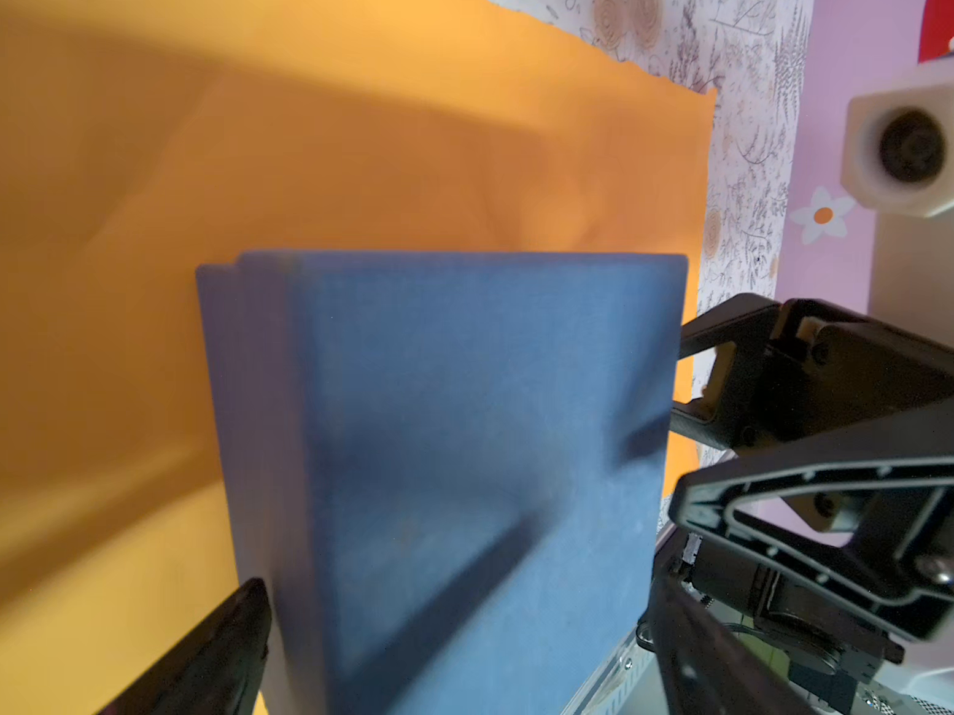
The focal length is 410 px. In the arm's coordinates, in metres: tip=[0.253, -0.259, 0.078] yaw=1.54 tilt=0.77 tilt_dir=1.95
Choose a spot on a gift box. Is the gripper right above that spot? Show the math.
Gift box: at (465, 425)
Going straight down, the gripper lands at: (458, 603)
Offset right in the picture ≈ -0.002 m
Offset up in the picture ≈ 0.041 m
Picture right, in the arm's axes = (cos(yaw), sin(yaw)) = (cos(1.54), sin(1.54)) = (0.031, 1.000)
Picture up, in the arm's axes = (-sin(yaw), cos(yaw)) = (-1.000, 0.031)
Move = offset right × picture right + offset up × picture up = -0.002 × (0.031, 1.000) + 0.041 × (-1.000, 0.031) = (-0.041, -0.001) m
New position = tip + move = (0.253, -0.259) + (-0.041, -0.001) = (0.212, -0.260) m
Distance to move = √((-0.041)² + (-0.001)²) = 0.041 m
Lined up (within 0.02 m)? 0.041 ≥ 0.02, so no
